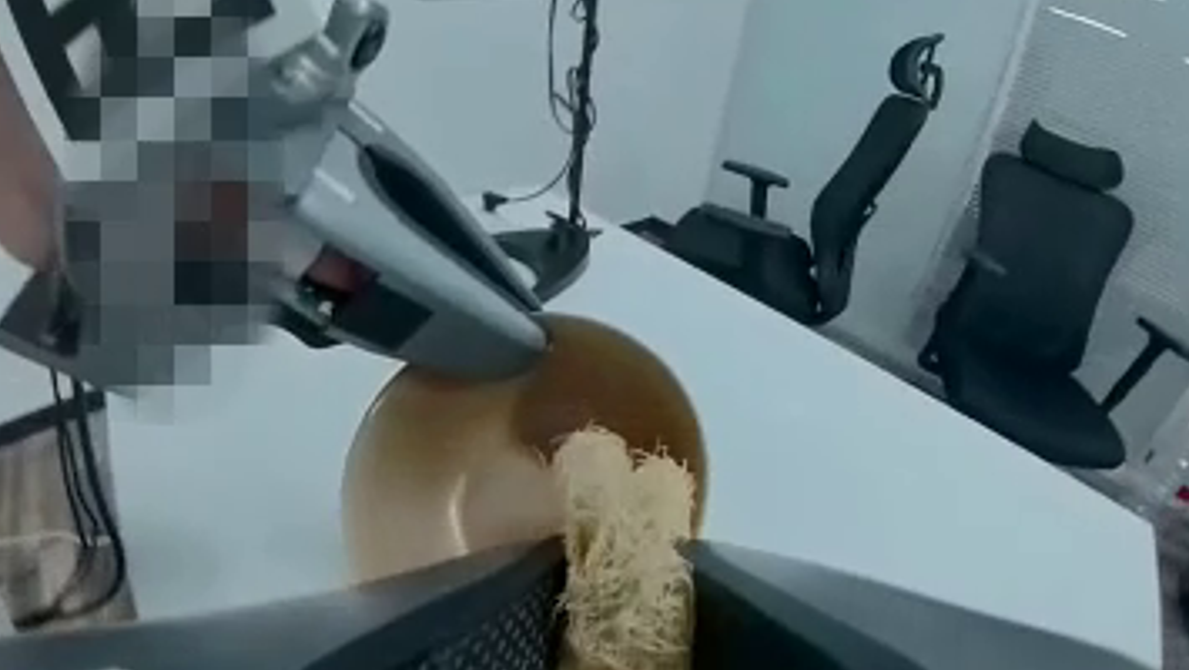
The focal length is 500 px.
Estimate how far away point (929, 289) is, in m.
1.812
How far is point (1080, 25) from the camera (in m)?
1.214
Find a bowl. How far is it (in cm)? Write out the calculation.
Pixel: (447, 463)
Opposite edges: (345, 466), (696, 412)
Size in pixels = √((696 − 345)² + (466 − 412)²) = 355 px
Actual size ≈ 12.1 cm
Depth = focal length × actual size / size in pixels = 500 × 12.1 / 355 = 17.0 cm
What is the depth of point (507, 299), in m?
0.167
